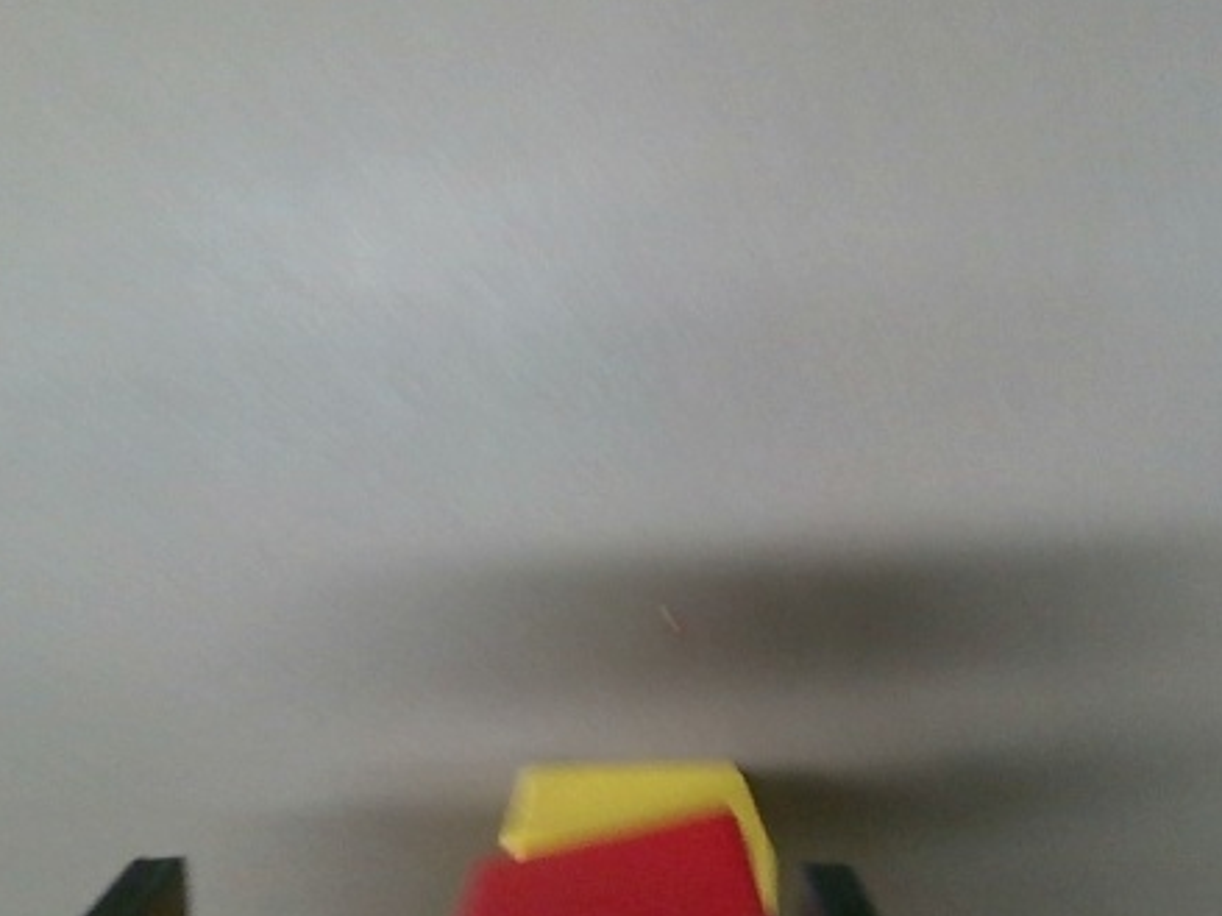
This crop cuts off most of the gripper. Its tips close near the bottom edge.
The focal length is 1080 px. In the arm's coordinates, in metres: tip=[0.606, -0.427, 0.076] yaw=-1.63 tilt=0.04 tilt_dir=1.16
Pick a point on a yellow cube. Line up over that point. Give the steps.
Yellow cube: at (563, 803)
Going straight down, the gripper lands at: (531, 737)
Error right in the picture ≈ 0.008 m
Error up in the picture ≈ -0.013 m
Picture right, in the arm's axes = (cos(yaw), sin(yaw)) = (cos(-1.63), sin(-1.63)) = (-0.059, -0.998)
Picture up, in the arm's axes = (-sin(yaw), cos(yaw)) = (0.998, -0.059)
Move = error right · picture right + error up · picture up = 0.008 · (-0.059, -0.998) + (-0.013) · (0.998, -0.059) = (-0.013, -0.007) m
New position = tip + move = (0.606, -0.427) + (-0.013, -0.007) = (0.593, -0.434) m
Distance to move = √((-0.013)² + (-0.007)²) = 0.015 m
Lined up already (within 0.02 m)? 0.015 < 0.02, so yes
